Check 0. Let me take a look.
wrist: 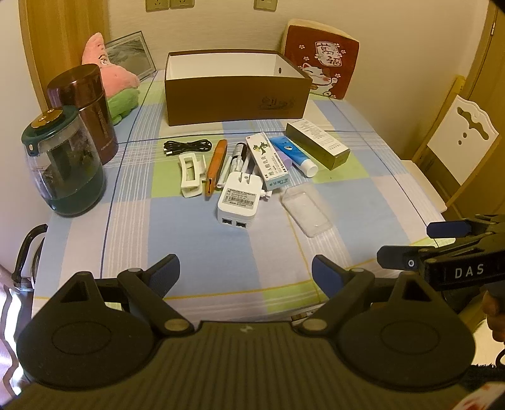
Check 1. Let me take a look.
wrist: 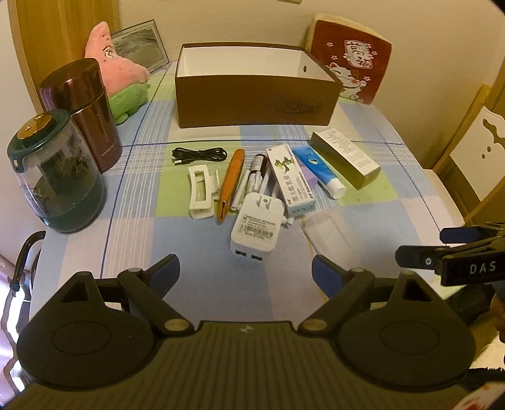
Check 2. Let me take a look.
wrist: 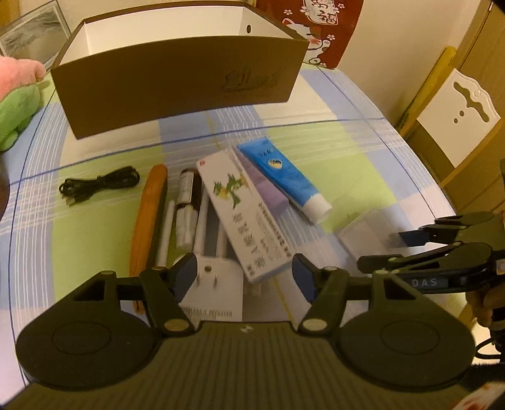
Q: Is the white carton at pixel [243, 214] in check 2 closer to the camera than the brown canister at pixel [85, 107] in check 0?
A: yep
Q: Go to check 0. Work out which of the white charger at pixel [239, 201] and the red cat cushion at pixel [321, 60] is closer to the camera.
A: the white charger
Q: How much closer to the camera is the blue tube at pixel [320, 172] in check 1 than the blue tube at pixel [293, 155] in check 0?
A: 6.1 centimeters
